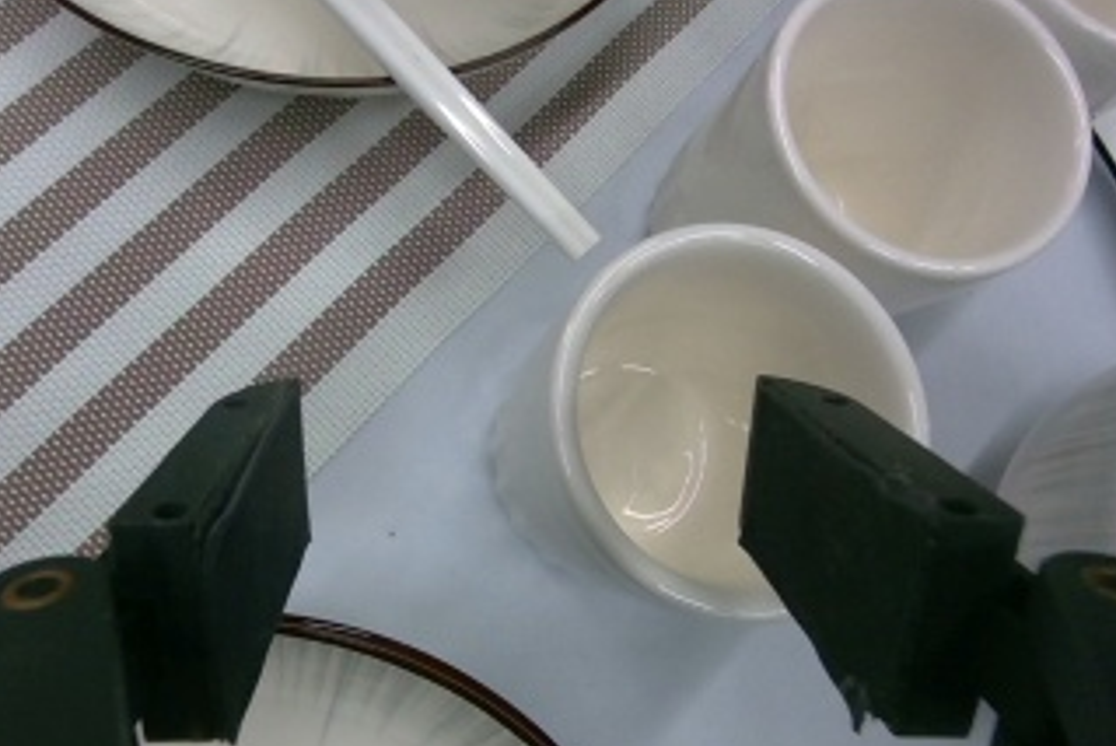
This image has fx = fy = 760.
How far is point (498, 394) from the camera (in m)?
0.186
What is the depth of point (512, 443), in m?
0.152
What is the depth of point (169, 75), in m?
0.191
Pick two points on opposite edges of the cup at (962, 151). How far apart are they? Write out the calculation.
Physical size ≈ 6.3 cm
Endpoints: (746, 79), (1082, 191)
Size in pixels = √((1082 − 746)² + (191 − 79)²) = 354 px
